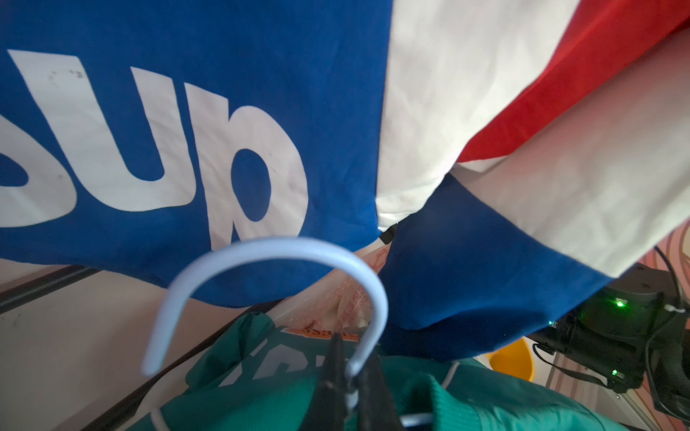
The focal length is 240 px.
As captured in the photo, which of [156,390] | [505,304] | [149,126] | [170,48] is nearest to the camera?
[170,48]

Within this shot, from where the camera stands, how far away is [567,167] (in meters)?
0.114

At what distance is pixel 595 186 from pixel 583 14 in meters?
0.072

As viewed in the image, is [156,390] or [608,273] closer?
[608,273]

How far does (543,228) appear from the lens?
12.6cm

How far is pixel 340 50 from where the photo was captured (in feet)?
0.294

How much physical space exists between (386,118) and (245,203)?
0.341 feet

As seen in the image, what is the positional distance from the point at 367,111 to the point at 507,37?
50mm

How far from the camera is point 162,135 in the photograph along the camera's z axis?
13.7 centimetres

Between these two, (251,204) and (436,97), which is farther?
(251,204)

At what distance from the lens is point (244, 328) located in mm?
233

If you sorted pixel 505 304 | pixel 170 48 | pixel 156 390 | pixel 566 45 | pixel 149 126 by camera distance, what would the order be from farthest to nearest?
1. pixel 156 390
2. pixel 505 304
3. pixel 149 126
4. pixel 170 48
5. pixel 566 45

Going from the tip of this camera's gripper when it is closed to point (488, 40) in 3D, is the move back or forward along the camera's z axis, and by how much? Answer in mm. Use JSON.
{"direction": "back", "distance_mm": 18}

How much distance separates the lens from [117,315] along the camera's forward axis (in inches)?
11.40

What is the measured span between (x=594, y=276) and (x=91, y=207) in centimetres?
29.4

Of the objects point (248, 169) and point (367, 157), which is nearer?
point (367, 157)

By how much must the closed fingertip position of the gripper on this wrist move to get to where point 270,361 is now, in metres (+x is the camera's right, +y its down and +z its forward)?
(-0.070, 0.079, 0.127)

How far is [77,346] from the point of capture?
26.4 cm

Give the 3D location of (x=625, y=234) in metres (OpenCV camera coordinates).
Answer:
(0.129, 0.010, 0.111)

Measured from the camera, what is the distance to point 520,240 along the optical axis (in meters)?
0.136

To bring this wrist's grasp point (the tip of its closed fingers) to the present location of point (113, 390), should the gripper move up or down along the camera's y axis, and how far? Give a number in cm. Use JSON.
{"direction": "down", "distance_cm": 12.8}

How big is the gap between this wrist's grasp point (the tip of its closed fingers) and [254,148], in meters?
0.102

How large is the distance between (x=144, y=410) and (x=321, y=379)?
0.706 ft

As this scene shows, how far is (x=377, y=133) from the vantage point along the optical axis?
0.343ft

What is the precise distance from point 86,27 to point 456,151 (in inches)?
6.49

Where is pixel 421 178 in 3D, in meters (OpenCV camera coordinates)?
(0.034, -0.014, 0.111)

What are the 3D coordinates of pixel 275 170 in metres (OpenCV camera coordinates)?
(-0.039, -0.021, 0.132)
